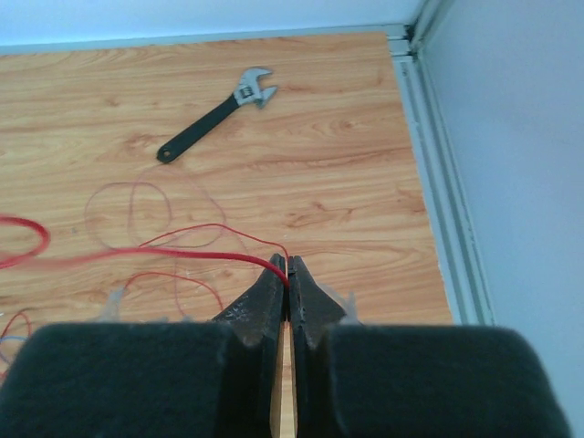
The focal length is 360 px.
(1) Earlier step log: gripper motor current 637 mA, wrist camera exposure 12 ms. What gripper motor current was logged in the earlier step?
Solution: The logged gripper motor current was 637 mA.
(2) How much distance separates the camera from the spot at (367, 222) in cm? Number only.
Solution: 45.2
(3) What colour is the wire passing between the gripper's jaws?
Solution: The wire is red.
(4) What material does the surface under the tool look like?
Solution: Wood
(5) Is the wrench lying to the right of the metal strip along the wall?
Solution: No, it's to the left.
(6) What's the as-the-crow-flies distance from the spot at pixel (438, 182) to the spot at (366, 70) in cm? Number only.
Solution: 19.1
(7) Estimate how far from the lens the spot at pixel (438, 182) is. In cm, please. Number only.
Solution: 49.0
